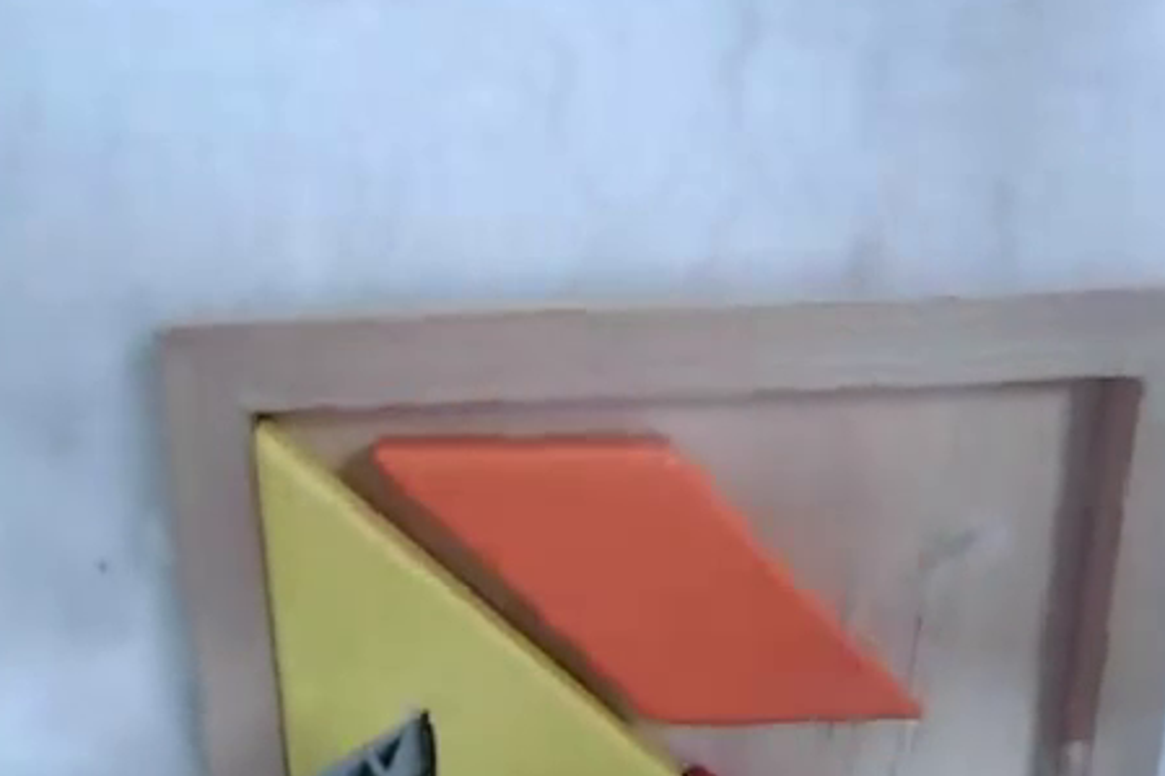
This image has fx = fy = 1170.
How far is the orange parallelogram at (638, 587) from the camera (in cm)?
14.6
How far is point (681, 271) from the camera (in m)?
0.137
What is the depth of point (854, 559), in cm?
14.8
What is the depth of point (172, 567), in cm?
14.3
